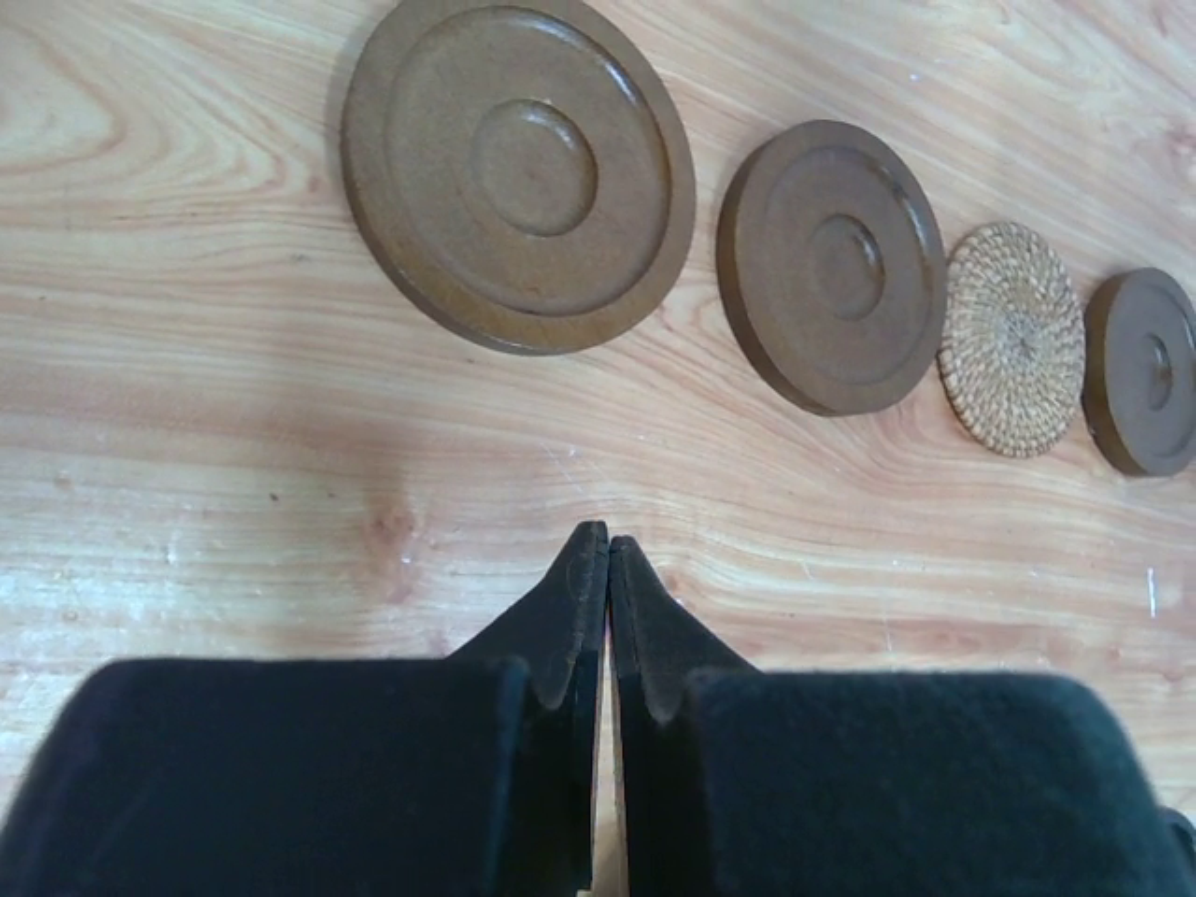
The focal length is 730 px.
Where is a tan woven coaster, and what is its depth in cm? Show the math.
Position in the image: (1011, 355)
Endpoints: (1001, 453), (1026, 228)
Size in the image = √((1026 − 1001)² + (453 − 228)²) = 226 px
Physical size ≈ 10.7 cm
Depth = focal length × physical size ÷ size in the image = 730 × 10.7 ÷ 226 = 34.6 cm
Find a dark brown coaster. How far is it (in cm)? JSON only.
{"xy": [516, 148], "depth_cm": 21.5}
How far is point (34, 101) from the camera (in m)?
0.16
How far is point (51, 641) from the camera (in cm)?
16.3
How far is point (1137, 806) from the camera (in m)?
0.03
